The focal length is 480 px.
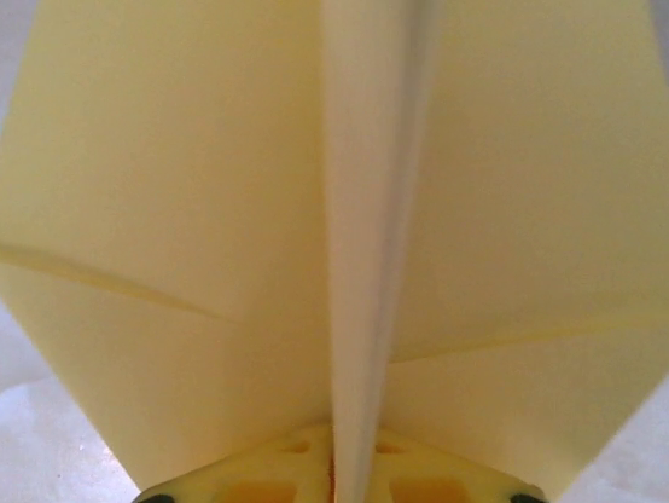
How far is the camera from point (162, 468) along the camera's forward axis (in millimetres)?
94

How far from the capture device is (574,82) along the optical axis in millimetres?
78

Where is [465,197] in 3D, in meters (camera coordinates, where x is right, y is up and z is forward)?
(0.023, 0.009, 0.082)

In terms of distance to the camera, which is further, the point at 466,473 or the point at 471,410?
the point at 471,410

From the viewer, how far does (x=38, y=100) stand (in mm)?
78

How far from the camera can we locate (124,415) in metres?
0.092

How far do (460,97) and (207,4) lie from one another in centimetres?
4.3

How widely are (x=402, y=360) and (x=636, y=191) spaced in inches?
1.99

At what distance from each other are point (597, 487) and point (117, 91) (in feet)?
0.388

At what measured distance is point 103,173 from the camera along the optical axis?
0.267ft

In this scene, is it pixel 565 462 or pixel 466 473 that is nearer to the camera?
pixel 466 473

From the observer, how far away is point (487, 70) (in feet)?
0.257

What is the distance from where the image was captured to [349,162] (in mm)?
81

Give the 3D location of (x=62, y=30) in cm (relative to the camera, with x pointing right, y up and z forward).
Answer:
(-4.3, 3.5, 7.6)

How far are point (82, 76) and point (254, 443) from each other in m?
0.072

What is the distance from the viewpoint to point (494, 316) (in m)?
0.086

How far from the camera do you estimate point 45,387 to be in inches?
3.53

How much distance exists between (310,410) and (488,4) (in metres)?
0.077

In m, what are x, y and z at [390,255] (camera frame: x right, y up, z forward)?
(0.010, -0.001, 0.084)
